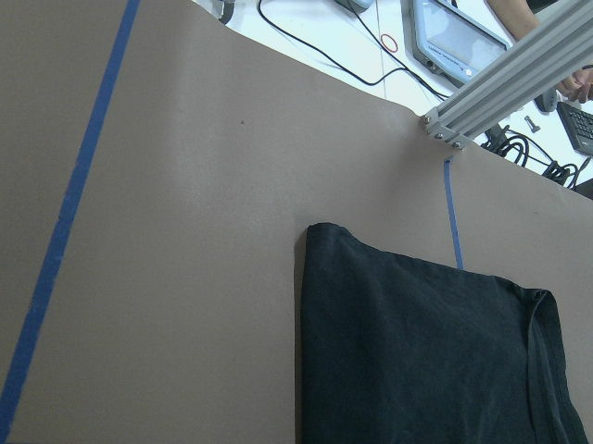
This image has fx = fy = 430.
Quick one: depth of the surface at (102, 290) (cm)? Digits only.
29
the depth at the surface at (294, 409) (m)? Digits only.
0.33
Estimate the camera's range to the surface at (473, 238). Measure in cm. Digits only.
53
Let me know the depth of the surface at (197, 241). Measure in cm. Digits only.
34
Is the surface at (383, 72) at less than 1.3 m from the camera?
yep
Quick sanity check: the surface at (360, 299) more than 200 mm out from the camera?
yep
